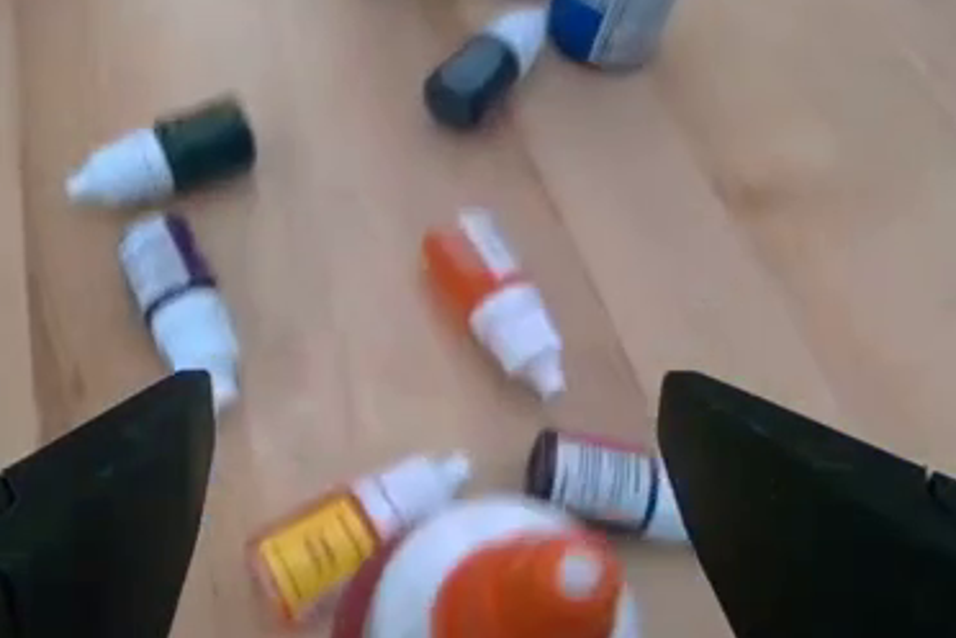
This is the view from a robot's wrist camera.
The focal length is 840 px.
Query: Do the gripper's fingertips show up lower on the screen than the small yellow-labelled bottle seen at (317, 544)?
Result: No.
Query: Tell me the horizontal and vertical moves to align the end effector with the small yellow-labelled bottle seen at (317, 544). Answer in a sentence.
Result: To point right at the small yellow-labelled bottle seen at (317, 544), I need to shift 0.020 metres to the left and 0.048 metres down.
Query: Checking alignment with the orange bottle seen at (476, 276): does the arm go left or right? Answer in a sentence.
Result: Measured against the claw, the orange bottle seen at (476, 276) lies right.
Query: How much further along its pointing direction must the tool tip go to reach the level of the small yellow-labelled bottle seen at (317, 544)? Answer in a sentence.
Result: The forward distance from the fingertips along the tool axis to the small yellow-labelled bottle seen at (317, 544) is 0.036 metres.
